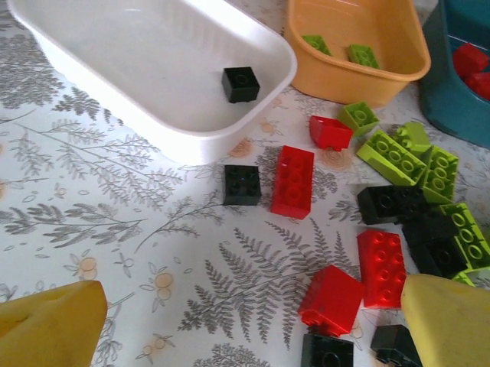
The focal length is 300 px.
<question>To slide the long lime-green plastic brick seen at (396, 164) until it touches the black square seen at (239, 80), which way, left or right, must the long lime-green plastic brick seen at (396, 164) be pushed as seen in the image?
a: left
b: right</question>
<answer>a</answer>
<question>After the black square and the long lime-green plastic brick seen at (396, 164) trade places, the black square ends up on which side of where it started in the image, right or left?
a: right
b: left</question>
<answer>a</answer>
